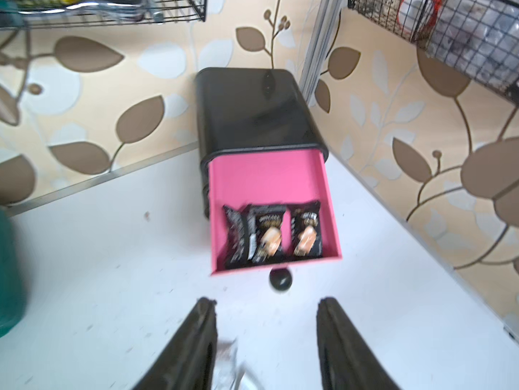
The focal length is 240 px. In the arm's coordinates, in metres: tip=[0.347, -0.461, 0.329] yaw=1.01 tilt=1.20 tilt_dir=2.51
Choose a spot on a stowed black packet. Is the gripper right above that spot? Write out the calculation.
Stowed black packet: at (306, 235)
Going straight down, the gripper lands at: (226, 373)
Offset right in the picture ≈ 0.088 m
Offset up in the picture ≈ 0.134 m
Picture right, in the arm's axes = (cos(yaw), sin(yaw)) = (cos(1.01), sin(1.01)) = (0.532, 0.847)
Picture up, in the arm's axes = (-sin(yaw), cos(yaw)) = (-0.847, 0.532)
Move = offset right × picture right + offset up × picture up = 0.088 × (0.532, 0.847) + 0.134 × (-0.847, 0.532) = (-0.067, 0.146) m
Target = tip + move = (0.347, -0.461) + (-0.067, 0.146) = (0.280, -0.315) m
Length of the move = √((-0.067)² + 0.146²) = 0.161 m
Lined up (within 0.02 m)? 0.161 ≥ 0.02, so no
